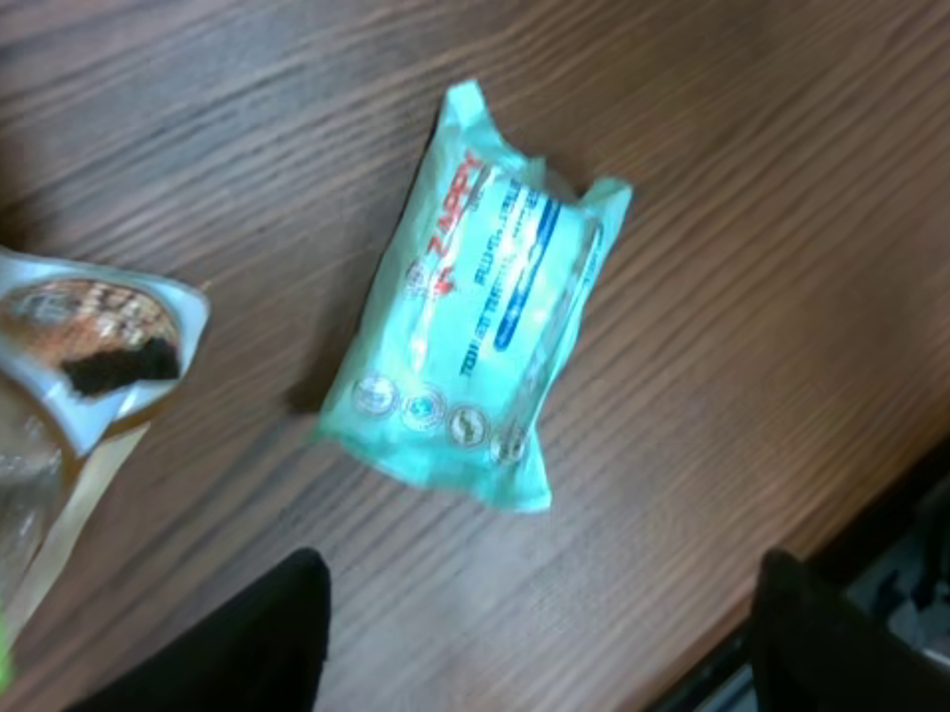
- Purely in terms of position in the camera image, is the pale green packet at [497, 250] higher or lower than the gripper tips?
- The pale green packet at [497, 250] is higher in the camera image.
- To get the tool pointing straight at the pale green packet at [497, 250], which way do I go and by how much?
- Before approaching the pale green packet at [497, 250], the arm must first move 10 mm left and 16 mm up.
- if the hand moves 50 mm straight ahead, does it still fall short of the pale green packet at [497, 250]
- yes
